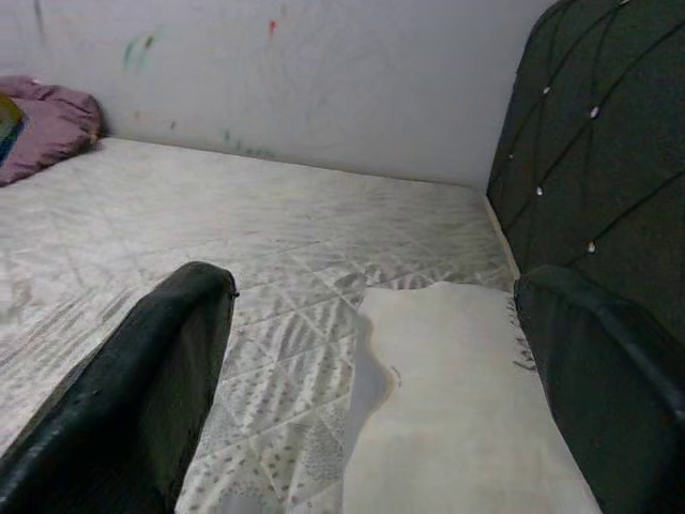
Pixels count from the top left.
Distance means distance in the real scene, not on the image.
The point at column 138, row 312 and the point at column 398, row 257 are 882 mm apart.
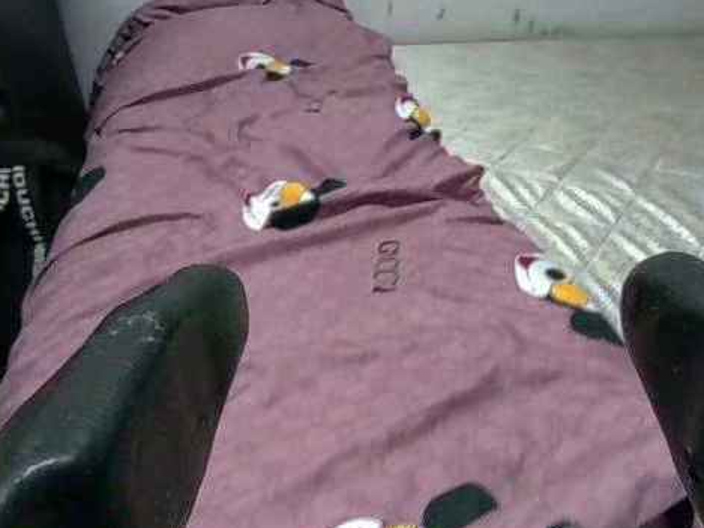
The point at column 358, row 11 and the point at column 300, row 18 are 207 mm apart.
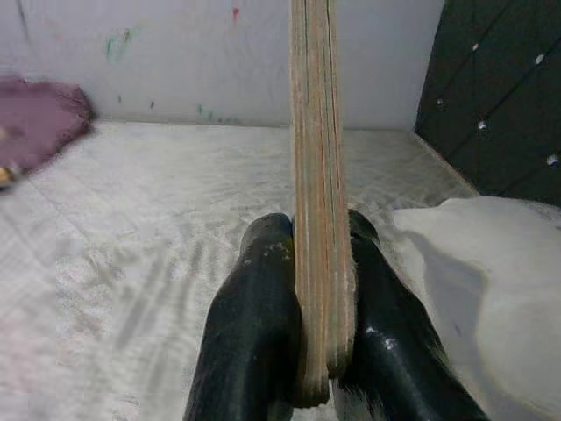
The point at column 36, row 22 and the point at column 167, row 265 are 1127 mm apart.
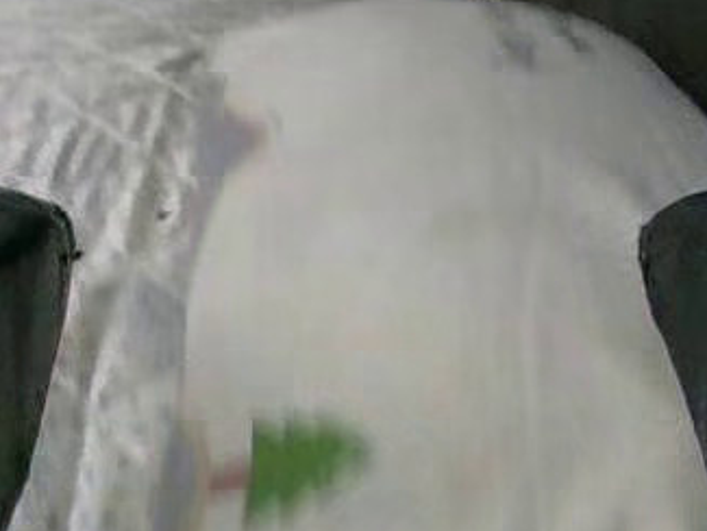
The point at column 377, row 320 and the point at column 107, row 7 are 724 mm apart.
